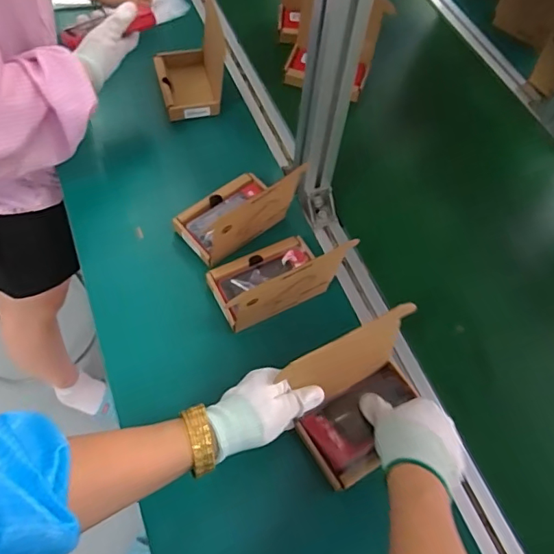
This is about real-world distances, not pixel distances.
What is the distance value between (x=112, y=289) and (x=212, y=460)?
0.314m

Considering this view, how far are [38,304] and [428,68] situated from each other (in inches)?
37.16

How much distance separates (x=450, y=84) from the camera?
3.418 ft

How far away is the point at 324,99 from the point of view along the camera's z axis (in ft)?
1.838

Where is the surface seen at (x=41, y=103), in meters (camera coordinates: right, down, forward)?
(-0.277, -0.204, 0.585)

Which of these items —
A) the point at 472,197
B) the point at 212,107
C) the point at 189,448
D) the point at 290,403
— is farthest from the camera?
the point at 472,197

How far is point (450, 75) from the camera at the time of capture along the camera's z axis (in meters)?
1.041

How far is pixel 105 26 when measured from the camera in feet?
2.095

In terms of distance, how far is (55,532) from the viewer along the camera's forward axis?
1.075 feet

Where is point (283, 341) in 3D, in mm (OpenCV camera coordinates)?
(8, 79, 610)

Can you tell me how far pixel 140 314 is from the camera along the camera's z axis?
638 mm

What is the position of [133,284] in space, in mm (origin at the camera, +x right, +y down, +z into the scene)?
(-191, 10, 661)

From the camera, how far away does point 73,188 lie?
75.1cm

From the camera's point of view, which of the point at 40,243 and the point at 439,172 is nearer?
the point at 40,243

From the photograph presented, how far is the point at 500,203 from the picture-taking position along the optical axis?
1036mm

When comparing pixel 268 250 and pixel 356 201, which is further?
pixel 356 201

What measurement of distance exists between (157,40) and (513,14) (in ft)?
2.233

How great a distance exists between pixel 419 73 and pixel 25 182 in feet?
2.673

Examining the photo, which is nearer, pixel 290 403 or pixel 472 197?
pixel 290 403

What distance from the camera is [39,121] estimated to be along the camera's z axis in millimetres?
587

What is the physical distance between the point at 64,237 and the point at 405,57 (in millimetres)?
795

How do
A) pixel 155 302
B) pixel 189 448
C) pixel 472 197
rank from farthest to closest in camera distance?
pixel 472 197 → pixel 155 302 → pixel 189 448

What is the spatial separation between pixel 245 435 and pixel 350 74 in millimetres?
393
